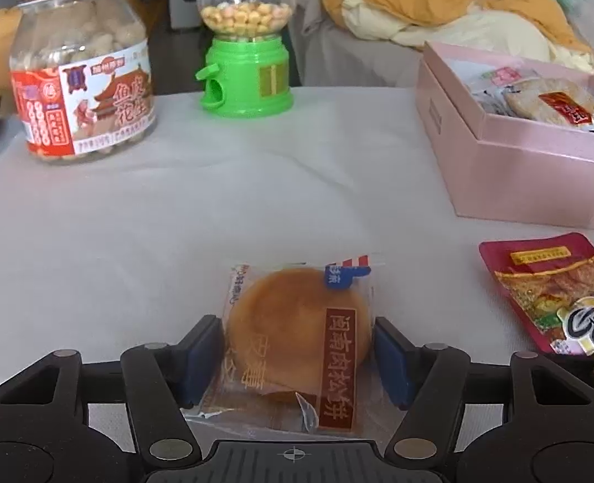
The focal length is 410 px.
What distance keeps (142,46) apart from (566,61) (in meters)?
0.950

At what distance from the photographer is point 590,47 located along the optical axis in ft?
2.602

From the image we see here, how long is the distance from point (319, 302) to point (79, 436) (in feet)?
0.301

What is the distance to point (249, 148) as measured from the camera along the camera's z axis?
0.289m

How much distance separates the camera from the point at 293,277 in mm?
145

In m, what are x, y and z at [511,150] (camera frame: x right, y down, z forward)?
(0.117, -0.049, 0.201)

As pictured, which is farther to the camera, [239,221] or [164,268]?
[239,221]

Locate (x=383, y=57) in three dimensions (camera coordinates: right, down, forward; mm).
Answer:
(197, -417, 866)

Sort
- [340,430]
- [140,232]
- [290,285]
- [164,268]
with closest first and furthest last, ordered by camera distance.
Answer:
[340,430], [290,285], [164,268], [140,232]

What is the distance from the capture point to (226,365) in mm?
126

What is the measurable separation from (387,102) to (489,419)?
0.317 m

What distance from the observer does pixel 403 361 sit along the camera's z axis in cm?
10.4

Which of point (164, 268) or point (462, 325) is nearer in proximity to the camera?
point (462, 325)

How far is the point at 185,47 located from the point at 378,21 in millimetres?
2186

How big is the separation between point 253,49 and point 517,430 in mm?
329

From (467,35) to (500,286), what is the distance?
0.783 meters

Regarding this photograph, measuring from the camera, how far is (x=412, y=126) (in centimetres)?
33.2

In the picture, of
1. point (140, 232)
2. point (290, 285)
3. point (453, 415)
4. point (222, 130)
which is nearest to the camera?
point (453, 415)

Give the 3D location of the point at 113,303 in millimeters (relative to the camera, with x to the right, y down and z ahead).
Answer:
(-82, 28, 172)

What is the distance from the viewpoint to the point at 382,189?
0.251m

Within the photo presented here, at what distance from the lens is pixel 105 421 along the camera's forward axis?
0.124 meters

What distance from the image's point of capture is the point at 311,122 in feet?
1.076
